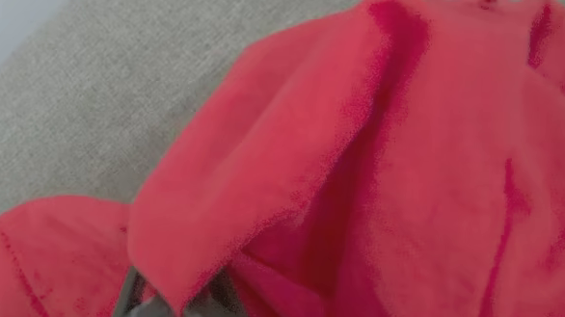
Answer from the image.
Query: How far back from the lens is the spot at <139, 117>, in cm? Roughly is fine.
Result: Depth: 22cm.
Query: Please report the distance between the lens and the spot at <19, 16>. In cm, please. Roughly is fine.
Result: Somewhere near 32cm.
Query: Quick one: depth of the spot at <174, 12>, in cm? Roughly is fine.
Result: 24cm or so.
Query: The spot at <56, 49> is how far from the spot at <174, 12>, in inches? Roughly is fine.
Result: About 3in.
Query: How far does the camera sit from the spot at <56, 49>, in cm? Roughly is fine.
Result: Maybe 24cm.
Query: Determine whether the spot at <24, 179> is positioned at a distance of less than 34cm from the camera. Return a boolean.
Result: True
